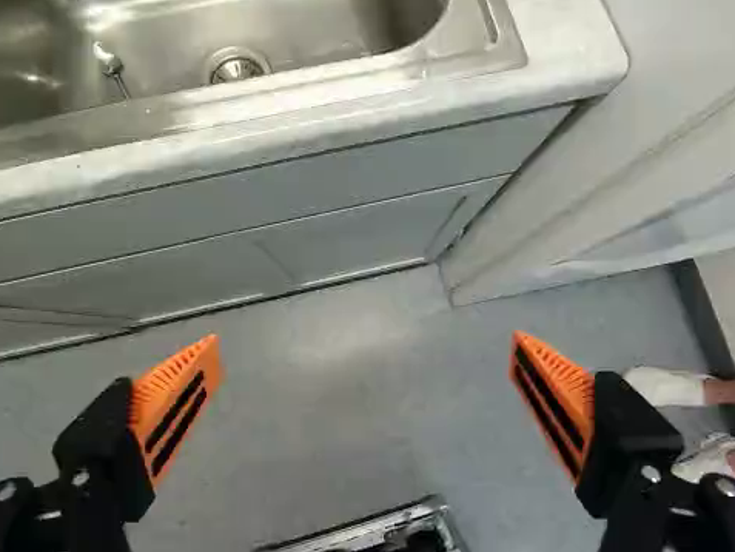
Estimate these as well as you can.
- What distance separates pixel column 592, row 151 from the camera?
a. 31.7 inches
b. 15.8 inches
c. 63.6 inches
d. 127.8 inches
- b
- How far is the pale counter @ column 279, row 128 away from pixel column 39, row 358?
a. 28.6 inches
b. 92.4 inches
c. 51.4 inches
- c
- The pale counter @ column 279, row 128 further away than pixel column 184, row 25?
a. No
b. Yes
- a
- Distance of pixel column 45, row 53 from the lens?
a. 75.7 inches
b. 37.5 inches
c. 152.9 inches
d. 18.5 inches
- d
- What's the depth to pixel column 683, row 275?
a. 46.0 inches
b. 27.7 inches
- a
